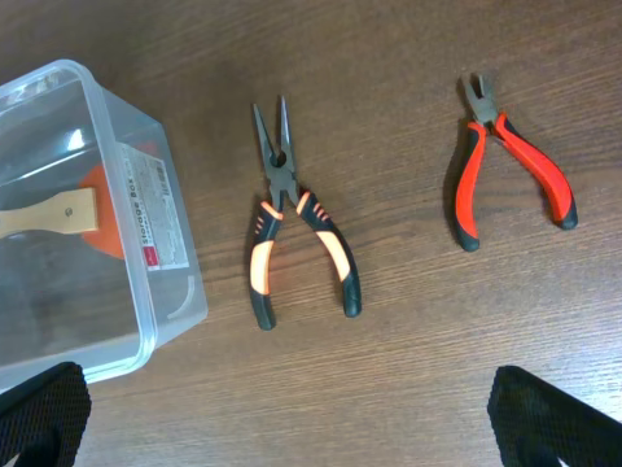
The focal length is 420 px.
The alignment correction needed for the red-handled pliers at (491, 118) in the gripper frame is 12.9 cm right and 2.6 cm up.
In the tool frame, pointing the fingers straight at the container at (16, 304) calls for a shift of 24.6 cm left and 14.3 cm down.
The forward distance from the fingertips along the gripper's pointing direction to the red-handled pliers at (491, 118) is 20.2 cm.
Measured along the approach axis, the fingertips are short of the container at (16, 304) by 24.1 cm.
